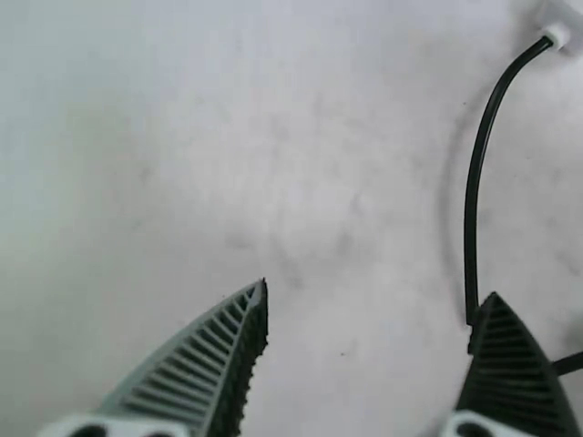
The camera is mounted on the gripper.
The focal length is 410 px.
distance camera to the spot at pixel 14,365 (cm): 16
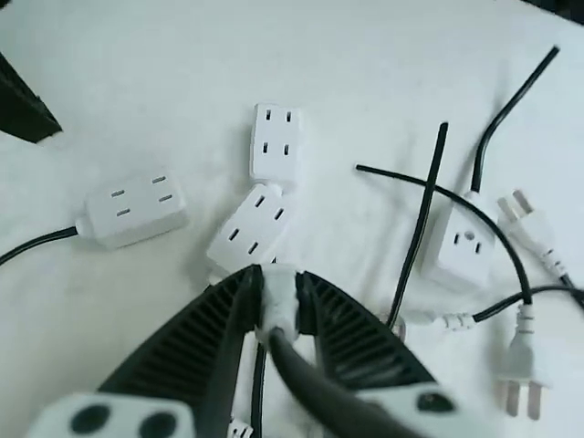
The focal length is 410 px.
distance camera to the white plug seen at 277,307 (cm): 12
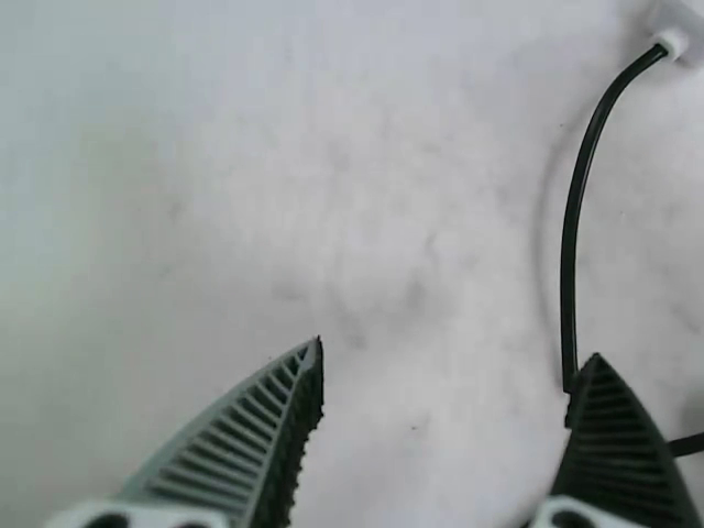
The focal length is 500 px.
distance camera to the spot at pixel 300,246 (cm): 16
